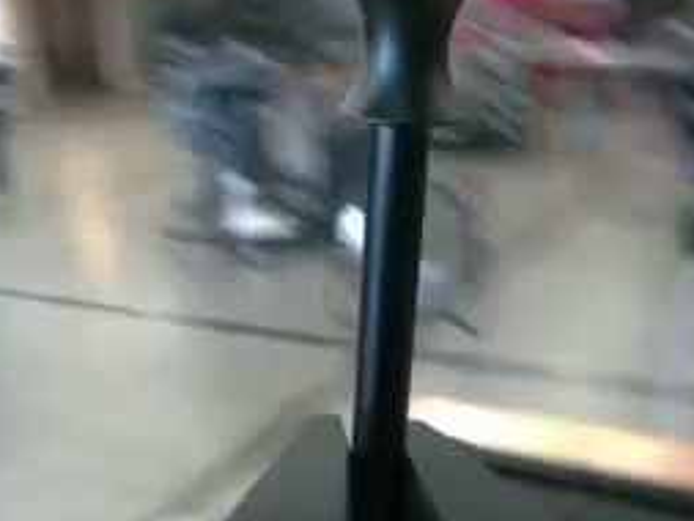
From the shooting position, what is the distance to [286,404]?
289.4 centimetres

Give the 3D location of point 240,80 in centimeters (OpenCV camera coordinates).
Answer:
(-54.5, -90.0, 449.2)

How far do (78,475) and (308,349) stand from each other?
1097 mm

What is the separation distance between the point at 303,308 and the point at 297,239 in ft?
3.034

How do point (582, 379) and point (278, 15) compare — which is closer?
point (582, 379)

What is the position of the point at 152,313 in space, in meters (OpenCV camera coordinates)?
(-0.853, 0.234, 3.828)

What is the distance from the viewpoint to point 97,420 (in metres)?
2.841

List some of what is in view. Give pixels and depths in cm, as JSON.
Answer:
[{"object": "black candle stick holder", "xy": [382, 212], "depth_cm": 9.0}]

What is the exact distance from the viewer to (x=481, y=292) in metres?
3.848

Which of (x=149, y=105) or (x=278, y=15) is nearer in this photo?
(x=278, y=15)

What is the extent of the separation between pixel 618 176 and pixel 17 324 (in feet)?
10.763

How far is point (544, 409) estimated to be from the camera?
2784 millimetres

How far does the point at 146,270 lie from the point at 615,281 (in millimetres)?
2212

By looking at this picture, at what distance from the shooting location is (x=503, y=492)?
3.30 inches

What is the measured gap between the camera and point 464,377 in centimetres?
303.8

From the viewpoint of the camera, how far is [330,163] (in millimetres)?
4758

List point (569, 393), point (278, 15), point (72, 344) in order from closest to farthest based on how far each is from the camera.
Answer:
1. point (569, 393)
2. point (72, 344)
3. point (278, 15)

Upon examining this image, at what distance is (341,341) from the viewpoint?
3.402m
